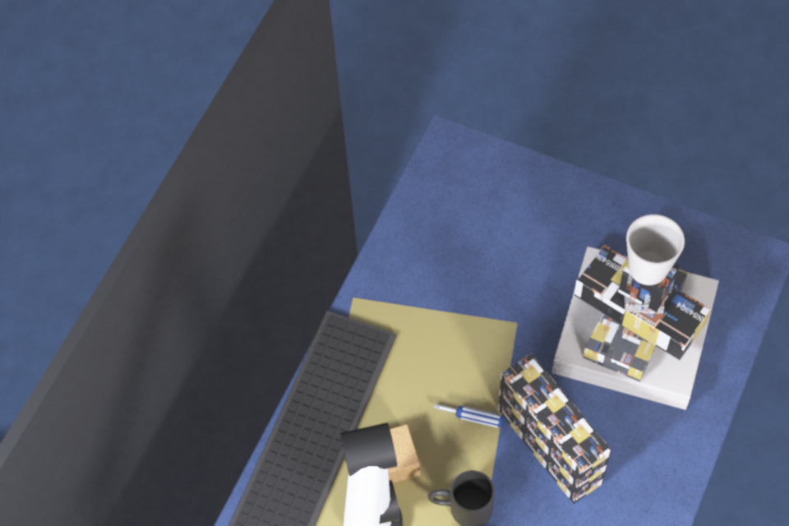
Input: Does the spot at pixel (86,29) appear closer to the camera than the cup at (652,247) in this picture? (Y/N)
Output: N
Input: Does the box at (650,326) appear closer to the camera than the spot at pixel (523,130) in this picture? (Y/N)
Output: Y
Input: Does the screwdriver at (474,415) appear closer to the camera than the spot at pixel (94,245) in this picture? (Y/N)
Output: Y
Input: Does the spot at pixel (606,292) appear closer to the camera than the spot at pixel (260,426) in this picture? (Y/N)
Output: Y
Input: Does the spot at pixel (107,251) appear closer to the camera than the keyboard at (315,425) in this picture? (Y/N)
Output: N
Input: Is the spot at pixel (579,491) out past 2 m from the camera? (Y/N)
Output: Y
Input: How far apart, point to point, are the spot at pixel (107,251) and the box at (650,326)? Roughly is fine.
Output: ~1.6 m
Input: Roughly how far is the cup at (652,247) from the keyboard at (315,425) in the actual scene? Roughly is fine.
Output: ~0.6 m
